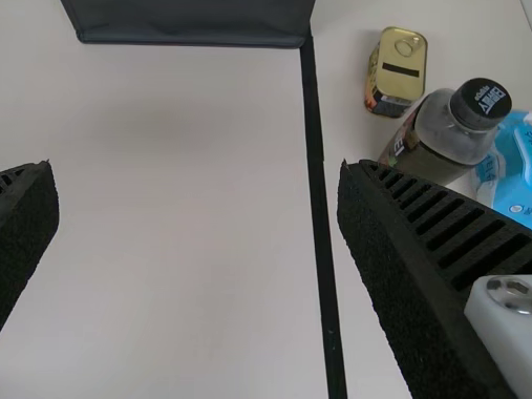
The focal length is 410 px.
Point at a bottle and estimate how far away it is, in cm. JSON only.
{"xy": [444, 139], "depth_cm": 34.2}
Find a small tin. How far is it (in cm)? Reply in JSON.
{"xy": [398, 62], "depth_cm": 47.4}
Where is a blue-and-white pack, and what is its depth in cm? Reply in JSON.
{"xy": [518, 177], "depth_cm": 40.6}
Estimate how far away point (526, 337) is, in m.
0.05
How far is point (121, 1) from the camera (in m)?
0.47
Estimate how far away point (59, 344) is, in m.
0.39
